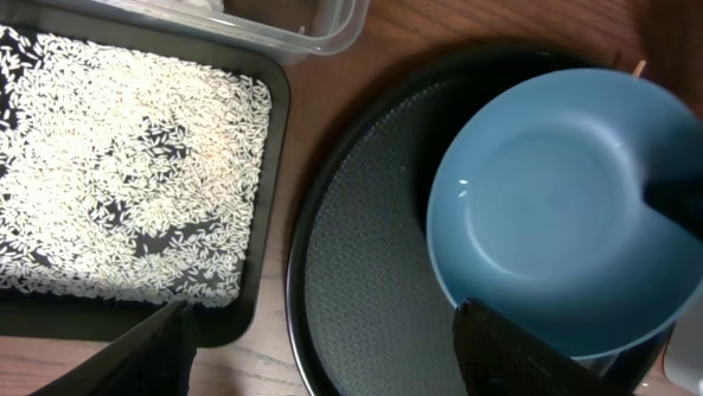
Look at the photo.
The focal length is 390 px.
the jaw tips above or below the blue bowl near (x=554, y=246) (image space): below
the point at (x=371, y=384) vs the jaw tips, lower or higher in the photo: lower
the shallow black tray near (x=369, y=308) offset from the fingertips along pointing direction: 158mm
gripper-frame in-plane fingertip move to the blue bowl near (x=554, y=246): right: 186mm; down: 112mm
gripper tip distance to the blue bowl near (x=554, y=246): 288mm
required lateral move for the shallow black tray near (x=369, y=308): right
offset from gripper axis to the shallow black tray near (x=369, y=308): right: 33mm; down: 150mm
